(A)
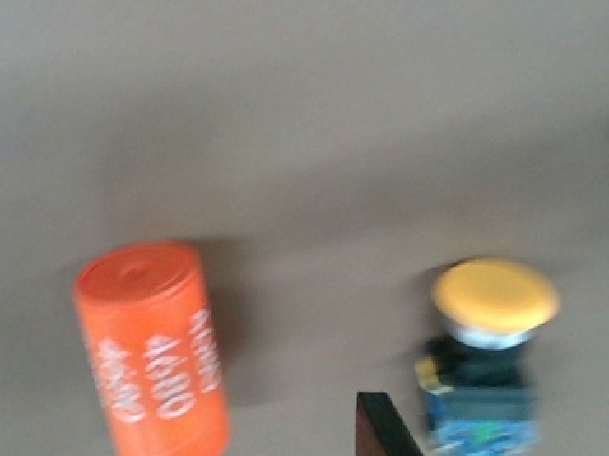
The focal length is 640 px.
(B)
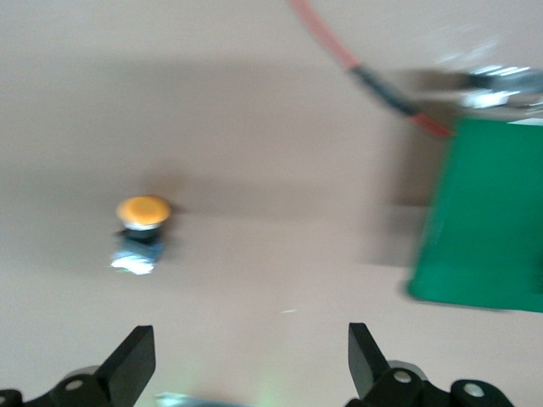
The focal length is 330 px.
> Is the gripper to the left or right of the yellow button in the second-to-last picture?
left
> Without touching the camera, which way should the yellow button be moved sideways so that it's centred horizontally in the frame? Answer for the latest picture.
right
